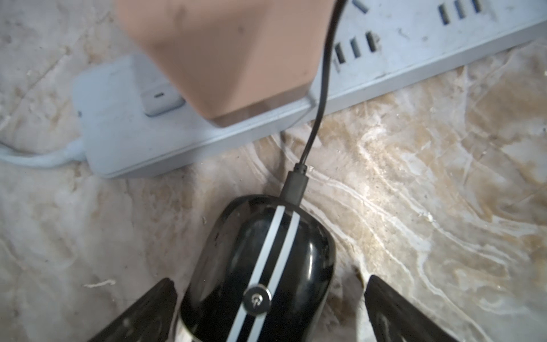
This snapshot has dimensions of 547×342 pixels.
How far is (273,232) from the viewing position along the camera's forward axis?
0.228ft

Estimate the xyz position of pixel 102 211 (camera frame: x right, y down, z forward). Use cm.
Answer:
(-9.2, 1.7, 10.5)

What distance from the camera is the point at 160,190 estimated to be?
104 mm

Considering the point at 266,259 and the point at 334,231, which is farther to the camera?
the point at 334,231

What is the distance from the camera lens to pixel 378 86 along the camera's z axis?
0.265ft

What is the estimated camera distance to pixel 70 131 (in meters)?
0.107

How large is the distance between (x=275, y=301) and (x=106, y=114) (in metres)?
0.095

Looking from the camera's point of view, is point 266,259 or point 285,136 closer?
point 266,259

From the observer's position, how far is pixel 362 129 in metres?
0.102

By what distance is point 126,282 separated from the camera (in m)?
0.103

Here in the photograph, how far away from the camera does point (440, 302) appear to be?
98mm

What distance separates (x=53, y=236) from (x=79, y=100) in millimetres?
78

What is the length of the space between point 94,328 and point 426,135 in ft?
0.663

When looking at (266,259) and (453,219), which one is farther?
(453,219)

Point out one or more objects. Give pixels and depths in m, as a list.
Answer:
- electric shaver [281, 243]: 0.069 m
- tabletop [429, 207]: 0.100 m

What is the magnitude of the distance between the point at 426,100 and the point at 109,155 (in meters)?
0.153

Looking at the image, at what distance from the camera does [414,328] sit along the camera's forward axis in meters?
0.062

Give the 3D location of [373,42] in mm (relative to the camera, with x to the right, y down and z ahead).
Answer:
(41, -50, 75)
